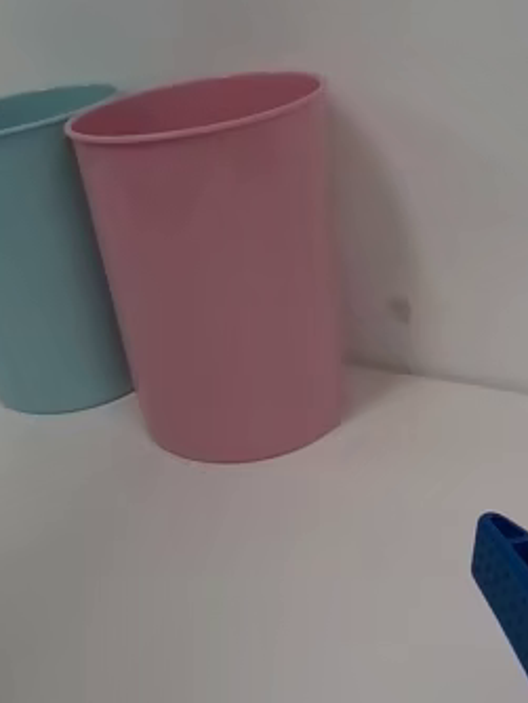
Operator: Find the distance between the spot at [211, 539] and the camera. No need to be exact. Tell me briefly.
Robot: Relative to the camera, the spot at [211, 539] sits at a depth of 49cm.
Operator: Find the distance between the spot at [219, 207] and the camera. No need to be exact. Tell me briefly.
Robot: Relative to the camera, the spot at [219, 207] sits at a depth of 46cm.
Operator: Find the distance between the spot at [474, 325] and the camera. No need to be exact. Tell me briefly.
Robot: Relative to the camera, the spot at [474, 325] sits at a depth of 58cm.
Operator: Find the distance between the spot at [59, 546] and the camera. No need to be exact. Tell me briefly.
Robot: Relative to the camera, the spot at [59, 546] sits at a depth of 49cm.
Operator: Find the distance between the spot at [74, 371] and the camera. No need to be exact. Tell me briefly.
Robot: Relative to the camera, the spot at [74, 371] sits at a depth of 62cm.
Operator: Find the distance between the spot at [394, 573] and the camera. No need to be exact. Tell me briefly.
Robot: Relative to the camera, the spot at [394, 573] sits at a depth of 44cm.
